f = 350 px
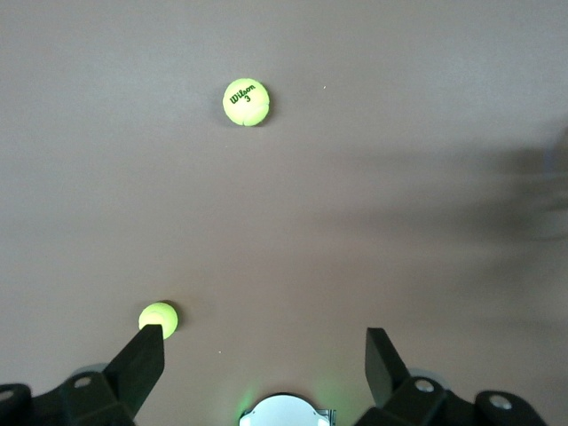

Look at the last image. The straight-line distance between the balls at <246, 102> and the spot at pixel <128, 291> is 0.420 m.
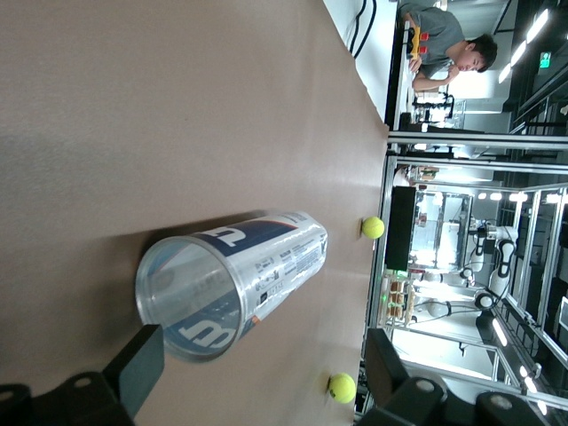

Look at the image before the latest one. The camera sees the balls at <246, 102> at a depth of 0.491 m.
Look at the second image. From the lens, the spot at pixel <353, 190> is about 0.866 m away.
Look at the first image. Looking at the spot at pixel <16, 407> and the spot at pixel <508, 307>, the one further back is the spot at pixel <508, 307>.
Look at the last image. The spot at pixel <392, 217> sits 2.005 m from the camera.
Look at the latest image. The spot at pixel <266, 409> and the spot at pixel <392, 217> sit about 1.693 m from each other.
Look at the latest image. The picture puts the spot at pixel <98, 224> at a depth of 0.184 m.
